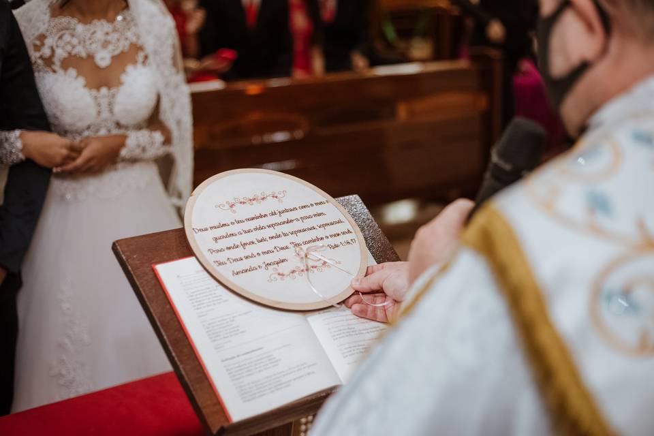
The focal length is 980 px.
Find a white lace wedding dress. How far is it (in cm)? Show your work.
Pixel: (92, 216)
Opposite edges: (78, 394), (105, 22)
Apparent size = √((105 - 78)² + (394 - 22)²) = 373 px
True size ≈ 82.9 cm
Depth = focal length · true size / apparent size = 980 · 82.9 / 373 = 217.8 cm
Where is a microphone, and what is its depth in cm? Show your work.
Pixel: (511, 157)
Opposite edges: (468, 219), (536, 123)
Apparent size = √((536 - 468)² + (219 - 123)²) = 118 px
True size ≈ 13.6 cm
Depth = focal length · true size / apparent size = 980 · 13.6 / 118 = 112.9 cm
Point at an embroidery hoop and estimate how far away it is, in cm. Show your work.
Pixel: (257, 296)
Opposite edges: (185, 212), (362, 276)
Apparent size = √((362 - 185)² + (276 - 212)²) = 188 px
True size ≈ 27.4 cm
Depth = focal length · true size / apparent size = 980 · 27.4 / 188 = 142.8 cm
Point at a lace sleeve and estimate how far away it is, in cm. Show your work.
Pixel: (144, 146)
Opposite edges: (120, 150), (165, 141)
Apparent size = √((165 - 120)² + (150 - 141)²) = 46 px
True size ≈ 10.2 cm
Depth = focal length · true size / apparent size = 980 · 10.2 / 46 = 217.3 cm
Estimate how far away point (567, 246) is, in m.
0.976
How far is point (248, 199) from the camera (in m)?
1.486
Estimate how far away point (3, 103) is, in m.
1.961
